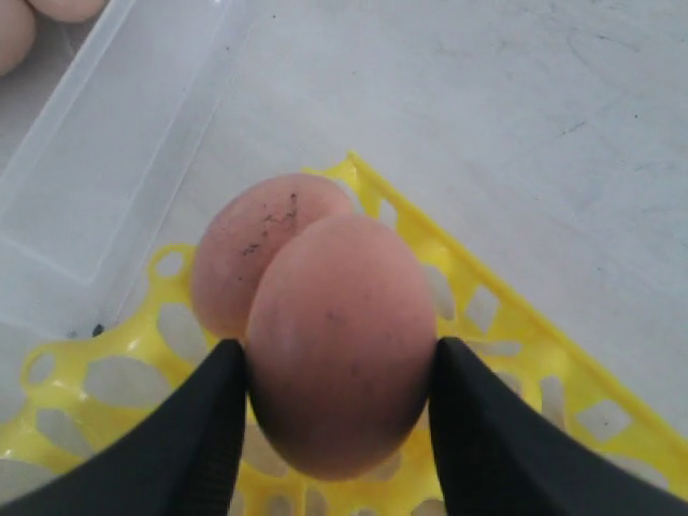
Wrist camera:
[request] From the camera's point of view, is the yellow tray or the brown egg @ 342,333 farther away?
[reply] The farther one is the yellow tray.
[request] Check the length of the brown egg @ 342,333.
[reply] My estimate is 5.6 centimetres.
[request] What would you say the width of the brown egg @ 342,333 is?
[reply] The brown egg @ 342,333: about 3.9 centimetres.
